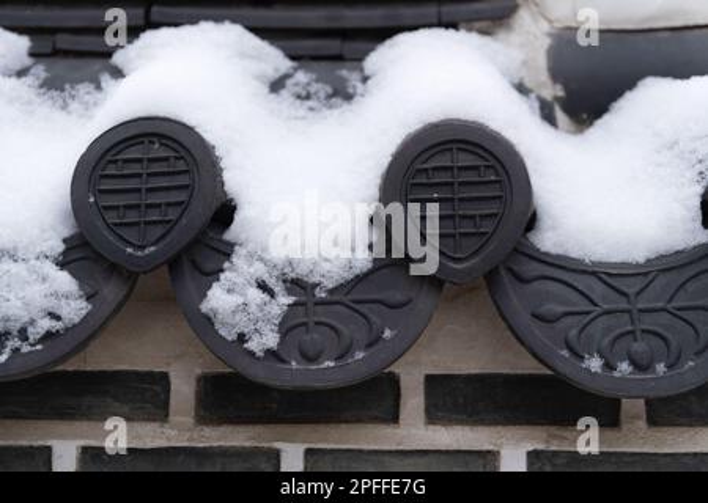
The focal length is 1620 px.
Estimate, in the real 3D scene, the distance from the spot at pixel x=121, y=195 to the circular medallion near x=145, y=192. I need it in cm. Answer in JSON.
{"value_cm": 2}
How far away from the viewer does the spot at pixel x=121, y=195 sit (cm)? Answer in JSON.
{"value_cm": 149}
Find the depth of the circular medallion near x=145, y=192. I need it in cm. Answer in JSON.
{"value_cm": 149}
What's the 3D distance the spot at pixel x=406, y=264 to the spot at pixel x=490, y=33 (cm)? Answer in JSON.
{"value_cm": 30}
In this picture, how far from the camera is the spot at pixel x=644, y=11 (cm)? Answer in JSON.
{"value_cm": 161}
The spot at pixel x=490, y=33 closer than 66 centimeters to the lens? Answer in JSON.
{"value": false}
